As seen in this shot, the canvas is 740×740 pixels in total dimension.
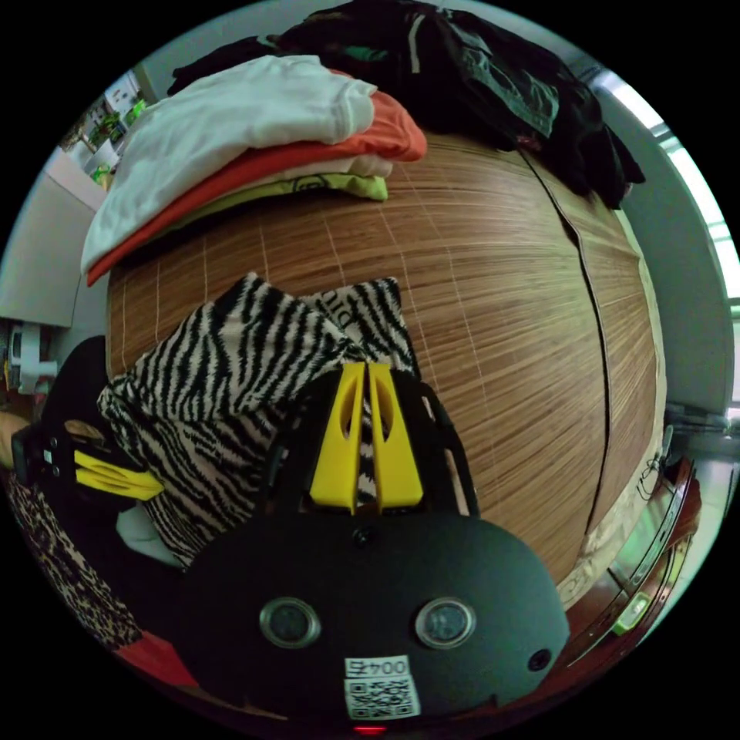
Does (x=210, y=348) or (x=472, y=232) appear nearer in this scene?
(x=210, y=348)

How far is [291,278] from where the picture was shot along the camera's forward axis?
20.1 centimetres

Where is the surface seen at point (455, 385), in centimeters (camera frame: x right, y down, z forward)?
(9.5, 0.9, 23.2)

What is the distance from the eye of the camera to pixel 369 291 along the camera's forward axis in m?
0.187

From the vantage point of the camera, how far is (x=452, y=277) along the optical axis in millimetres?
228

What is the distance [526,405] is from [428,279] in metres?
0.213

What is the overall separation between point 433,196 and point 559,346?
0.289 meters

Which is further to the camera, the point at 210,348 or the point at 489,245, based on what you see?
the point at 489,245

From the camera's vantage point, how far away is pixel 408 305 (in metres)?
0.221

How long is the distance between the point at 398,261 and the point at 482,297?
0.112 m

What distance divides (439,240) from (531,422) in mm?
275

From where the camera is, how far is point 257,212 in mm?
191

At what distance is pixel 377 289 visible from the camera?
187 mm

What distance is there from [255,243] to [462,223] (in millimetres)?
260

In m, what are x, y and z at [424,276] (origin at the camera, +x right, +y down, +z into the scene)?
(0.059, -0.113, 0.223)

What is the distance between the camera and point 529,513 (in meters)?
0.261

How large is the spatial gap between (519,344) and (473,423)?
0.123m

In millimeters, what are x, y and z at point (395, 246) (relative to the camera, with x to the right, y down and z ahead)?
(27, -148, 217)

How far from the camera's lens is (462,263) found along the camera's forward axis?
229mm

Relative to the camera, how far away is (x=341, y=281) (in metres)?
0.209
